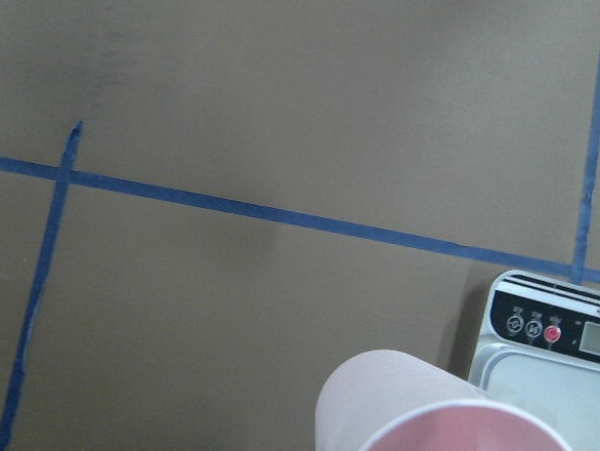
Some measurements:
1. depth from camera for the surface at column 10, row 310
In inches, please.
It's roughly 13.3 inches from the lens.
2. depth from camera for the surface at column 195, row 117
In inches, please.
It's roughly 14.2 inches from the lens.
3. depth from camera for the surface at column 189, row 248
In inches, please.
It's roughly 13.9 inches from the lens.
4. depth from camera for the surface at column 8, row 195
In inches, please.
It's roughly 13.5 inches from the lens.
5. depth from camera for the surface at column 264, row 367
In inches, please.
It's roughly 13.9 inches from the lens.
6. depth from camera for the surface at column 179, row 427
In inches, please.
It's roughly 13.5 inches from the lens.
